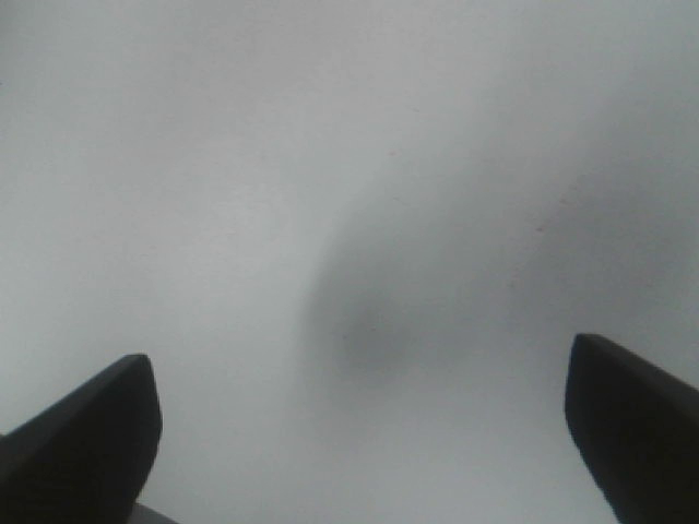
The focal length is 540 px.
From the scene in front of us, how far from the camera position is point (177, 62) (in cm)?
19.9

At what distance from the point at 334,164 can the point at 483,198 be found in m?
0.054

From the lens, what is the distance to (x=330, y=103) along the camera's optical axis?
7.68 inches

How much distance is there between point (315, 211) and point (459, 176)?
0.174 ft

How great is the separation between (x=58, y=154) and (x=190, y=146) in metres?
0.051

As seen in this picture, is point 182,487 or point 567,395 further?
point 182,487

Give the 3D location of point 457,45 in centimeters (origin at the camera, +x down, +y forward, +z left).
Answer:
(-6.8, 18.9, -3.7)

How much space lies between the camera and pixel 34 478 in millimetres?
80

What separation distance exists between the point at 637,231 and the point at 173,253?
16.6 cm

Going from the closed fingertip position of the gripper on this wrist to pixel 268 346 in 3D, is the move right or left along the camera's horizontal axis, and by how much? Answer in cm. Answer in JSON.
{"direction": "left", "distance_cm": 3.1}

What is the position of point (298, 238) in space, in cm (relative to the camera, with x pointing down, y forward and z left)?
(-0.1, 20.1, 1.9)

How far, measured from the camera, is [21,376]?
0.710 ft

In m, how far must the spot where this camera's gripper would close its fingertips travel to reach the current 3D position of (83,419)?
0.053

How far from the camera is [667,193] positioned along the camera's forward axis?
0.188m

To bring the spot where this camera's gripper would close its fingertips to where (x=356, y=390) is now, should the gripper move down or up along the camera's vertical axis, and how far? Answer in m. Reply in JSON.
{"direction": "down", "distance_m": 0.024}

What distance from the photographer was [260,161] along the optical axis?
199mm

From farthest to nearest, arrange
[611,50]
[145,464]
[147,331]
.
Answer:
[147,331] > [611,50] > [145,464]

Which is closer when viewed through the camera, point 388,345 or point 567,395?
point 567,395

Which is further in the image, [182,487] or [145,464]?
[182,487]

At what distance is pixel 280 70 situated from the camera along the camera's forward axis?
0.642 feet

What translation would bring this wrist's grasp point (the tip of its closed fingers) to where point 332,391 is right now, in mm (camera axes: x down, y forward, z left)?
(25, 85, 7)

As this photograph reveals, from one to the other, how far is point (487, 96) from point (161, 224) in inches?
5.00

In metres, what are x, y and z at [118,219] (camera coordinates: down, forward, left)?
(-0.008, 0.207, 0.087)

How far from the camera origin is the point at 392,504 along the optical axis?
0.683ft

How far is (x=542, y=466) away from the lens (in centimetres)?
20.2

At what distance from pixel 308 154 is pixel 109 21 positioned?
8.7 cm

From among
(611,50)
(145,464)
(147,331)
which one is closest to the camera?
(145,464)
